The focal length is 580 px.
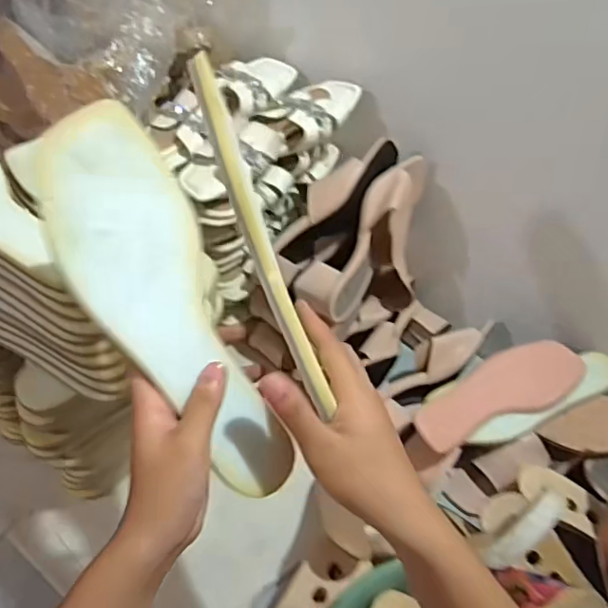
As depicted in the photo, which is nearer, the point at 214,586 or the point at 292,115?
the point at 214,586

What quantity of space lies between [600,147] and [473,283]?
8.85 inches

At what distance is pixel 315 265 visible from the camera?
709 mm

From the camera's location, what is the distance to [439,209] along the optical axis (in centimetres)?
80.9

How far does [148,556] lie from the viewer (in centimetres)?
30.5

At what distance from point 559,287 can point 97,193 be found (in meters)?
0.633

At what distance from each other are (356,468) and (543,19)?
1.809 feet

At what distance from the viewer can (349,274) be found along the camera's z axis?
68.7cm

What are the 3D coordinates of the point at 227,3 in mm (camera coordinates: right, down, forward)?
(-115, -411, 829)

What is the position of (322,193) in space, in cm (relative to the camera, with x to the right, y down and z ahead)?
(1.5, -12.9, 72.2)

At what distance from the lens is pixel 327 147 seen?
83.1cm

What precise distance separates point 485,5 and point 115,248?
55.5 centimetres

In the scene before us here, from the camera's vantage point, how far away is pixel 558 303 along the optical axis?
2.583 feet

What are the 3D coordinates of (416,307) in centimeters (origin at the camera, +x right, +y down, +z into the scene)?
(15.4, 1.1, 87.2)

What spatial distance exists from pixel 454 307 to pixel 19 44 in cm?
66.0

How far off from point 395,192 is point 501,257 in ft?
0.613

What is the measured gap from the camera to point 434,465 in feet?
2.272

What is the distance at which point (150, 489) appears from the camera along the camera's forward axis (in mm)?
306

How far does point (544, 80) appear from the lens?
68.1 cm
